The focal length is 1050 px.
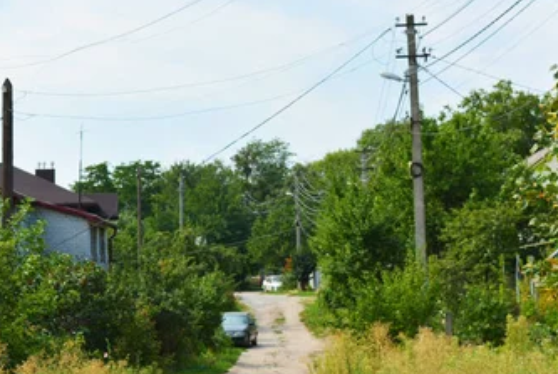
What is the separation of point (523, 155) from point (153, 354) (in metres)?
48.6

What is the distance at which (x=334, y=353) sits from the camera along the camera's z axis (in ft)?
82.7

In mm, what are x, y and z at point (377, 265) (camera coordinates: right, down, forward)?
(3307, 2644, 35421)

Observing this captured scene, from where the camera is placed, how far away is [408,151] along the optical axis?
53833 millimetres

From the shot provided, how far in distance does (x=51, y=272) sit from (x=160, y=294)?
11.6 meters

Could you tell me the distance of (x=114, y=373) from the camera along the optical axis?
20.4 metres

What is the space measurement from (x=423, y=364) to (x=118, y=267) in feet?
61.2

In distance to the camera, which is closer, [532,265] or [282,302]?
[532,265]

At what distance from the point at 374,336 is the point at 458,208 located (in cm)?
3205

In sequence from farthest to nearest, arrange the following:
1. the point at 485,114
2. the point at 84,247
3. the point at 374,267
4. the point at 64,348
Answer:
the point at 485,114
the point at 84,247
the point at 374,267
the point at 64,348

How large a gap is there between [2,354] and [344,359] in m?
10.6

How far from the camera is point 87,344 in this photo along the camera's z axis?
29.9 metres

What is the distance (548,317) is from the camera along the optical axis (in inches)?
915

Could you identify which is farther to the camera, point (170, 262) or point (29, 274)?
point (170, 262)

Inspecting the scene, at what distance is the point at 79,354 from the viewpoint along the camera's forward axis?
2204 centimetres

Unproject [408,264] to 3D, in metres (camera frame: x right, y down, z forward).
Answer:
(3.45, 2.07, 28.33)

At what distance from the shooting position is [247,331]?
170 ft

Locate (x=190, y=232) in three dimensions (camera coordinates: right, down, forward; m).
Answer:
(-5.39, 2.75, 63.43)

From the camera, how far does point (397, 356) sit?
858 inches

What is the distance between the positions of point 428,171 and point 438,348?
36.5 metres

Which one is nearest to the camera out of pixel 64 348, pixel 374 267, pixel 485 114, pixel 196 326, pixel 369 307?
pixel 64 348

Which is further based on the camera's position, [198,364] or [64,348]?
[198,364]

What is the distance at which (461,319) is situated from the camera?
2921cm
